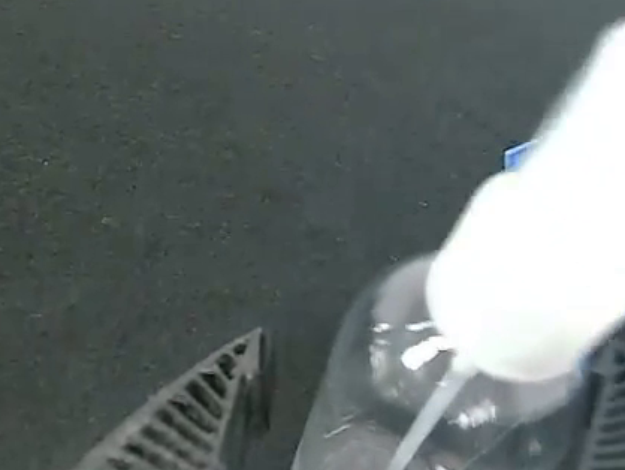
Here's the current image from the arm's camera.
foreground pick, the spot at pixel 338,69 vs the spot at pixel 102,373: spot at pixel 102,373
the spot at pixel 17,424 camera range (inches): 6.7
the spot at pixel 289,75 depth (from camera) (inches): 9.5
